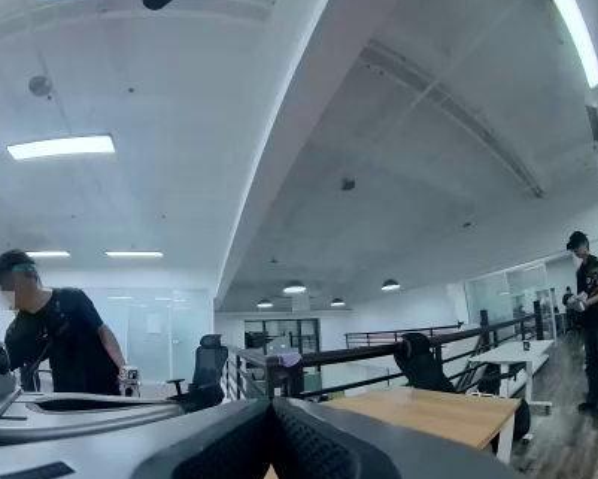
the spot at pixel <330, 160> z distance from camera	3.31 m.
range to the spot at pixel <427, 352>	1.41 m.
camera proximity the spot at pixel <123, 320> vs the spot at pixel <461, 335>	The spot at pixel <461, 335>.
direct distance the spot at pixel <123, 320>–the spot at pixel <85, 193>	3.13 m.
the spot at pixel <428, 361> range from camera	1.34 m.
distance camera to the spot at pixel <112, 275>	4.57 m.
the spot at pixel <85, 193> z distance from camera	2.96 m.
